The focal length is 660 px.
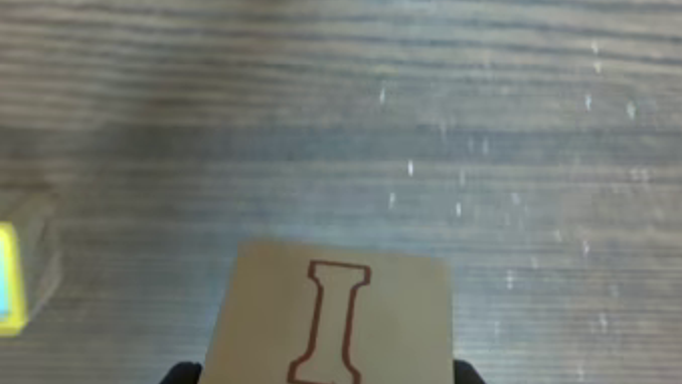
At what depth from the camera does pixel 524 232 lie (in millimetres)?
201

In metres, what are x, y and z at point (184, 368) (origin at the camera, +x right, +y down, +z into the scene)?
(-0.021, 0.023, 0.085)

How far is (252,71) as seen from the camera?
7.15 inches

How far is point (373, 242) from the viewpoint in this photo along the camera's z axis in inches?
7.85

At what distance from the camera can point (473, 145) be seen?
19.2cm

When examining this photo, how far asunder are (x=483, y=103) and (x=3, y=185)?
0.142 metres

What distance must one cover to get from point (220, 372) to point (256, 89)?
0.115 metres

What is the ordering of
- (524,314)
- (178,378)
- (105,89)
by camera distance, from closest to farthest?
1. (178,378)
2. (105,89)
3. (524,314)

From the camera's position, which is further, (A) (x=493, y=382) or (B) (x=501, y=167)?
(A) (x=493, y=382)

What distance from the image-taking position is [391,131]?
0.621ft

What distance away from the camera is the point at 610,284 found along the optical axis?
209mm

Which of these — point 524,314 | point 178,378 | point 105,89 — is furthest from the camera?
point 524,314

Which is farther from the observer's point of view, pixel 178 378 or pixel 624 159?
pixel 624 159

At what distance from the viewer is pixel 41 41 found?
6.89 inches

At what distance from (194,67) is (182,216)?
0.146ft

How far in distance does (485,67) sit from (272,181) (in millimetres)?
69

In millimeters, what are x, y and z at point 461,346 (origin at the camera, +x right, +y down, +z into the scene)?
(38, 49, 212)

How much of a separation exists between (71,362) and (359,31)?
13.7 centimetres

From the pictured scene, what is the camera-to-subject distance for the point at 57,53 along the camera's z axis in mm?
176

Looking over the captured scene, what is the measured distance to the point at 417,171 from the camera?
19.3 centimetres

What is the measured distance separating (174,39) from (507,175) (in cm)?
10.4

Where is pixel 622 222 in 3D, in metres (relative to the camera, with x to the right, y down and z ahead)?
(0.085, 0.009, 0.202)
